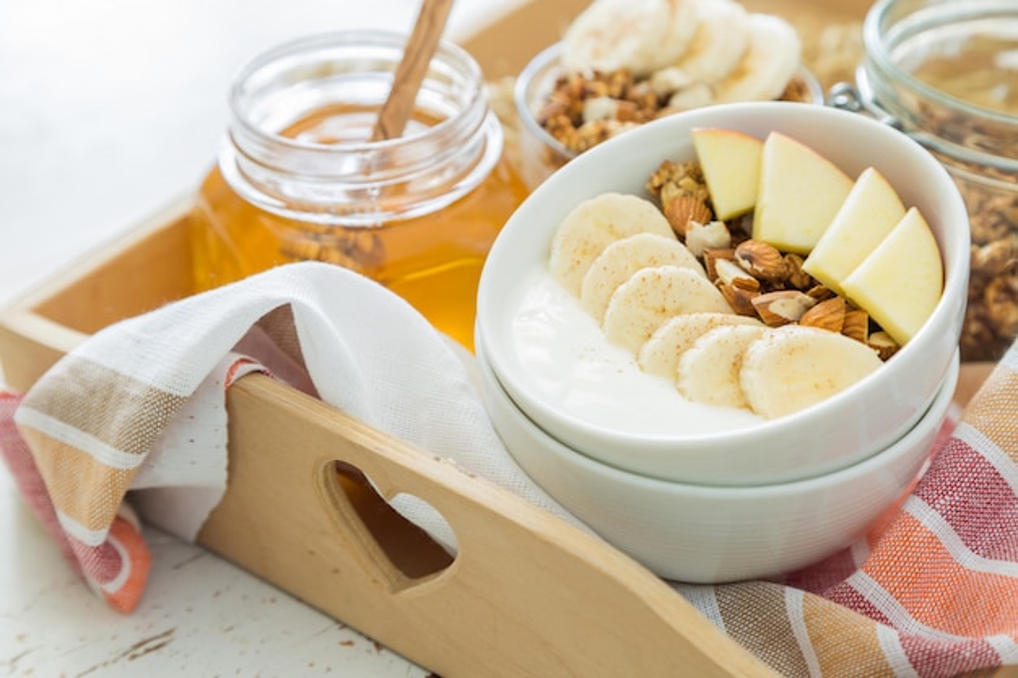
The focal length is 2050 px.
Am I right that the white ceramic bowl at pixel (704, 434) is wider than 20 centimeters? No
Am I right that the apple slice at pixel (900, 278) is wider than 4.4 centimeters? No
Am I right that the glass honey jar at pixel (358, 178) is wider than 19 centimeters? No
